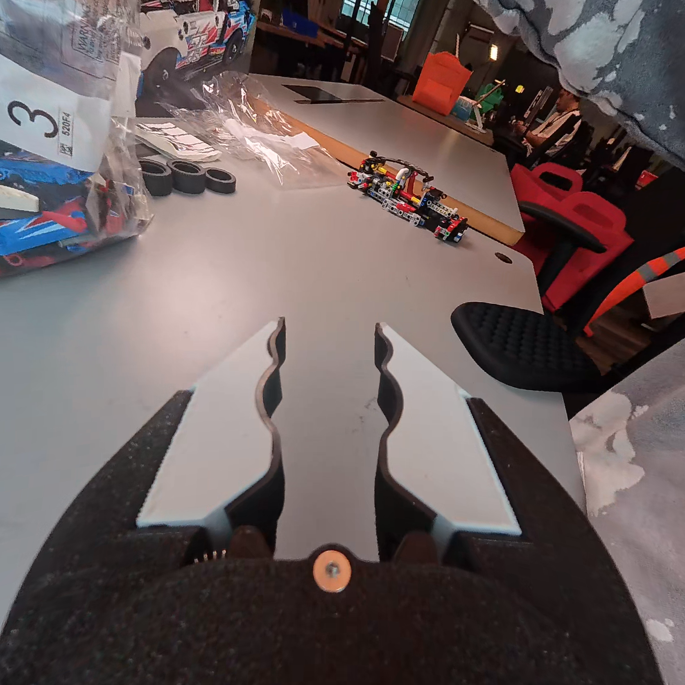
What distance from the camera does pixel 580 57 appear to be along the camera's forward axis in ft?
0.704

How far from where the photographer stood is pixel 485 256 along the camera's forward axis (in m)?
0.600

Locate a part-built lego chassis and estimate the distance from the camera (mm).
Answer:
(410,197), 613 mm

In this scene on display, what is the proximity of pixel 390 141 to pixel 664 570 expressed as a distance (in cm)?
95.1

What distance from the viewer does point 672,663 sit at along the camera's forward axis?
0.163 meters

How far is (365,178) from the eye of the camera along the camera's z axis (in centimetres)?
60.5

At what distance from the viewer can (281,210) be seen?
0.455 meters

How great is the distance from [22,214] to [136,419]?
15.1 centimetres

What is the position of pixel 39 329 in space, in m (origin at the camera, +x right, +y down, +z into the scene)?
(-0.197, -0.008, 0.208)

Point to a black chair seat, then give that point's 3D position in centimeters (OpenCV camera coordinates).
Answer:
(521, 348), at (19.3, 0.8, 36.7)

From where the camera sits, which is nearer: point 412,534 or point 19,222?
point 412,534

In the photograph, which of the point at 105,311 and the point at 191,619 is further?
the point at 105,311

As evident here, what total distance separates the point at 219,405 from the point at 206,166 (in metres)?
0.492

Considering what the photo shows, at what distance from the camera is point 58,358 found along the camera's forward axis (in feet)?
0.652

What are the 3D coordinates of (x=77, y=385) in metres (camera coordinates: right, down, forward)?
(-0.159, 0.026, 0.191)

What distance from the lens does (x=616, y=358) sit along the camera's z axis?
7.203 ft

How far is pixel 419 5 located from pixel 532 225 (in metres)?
5.999

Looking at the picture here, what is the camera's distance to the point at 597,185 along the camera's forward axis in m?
4.093

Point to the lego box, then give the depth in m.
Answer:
(193, 29), 0.506 m

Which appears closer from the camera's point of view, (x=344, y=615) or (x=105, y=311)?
(x=344, y=615)

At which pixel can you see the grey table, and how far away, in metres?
(236, 306), 0.289 metres
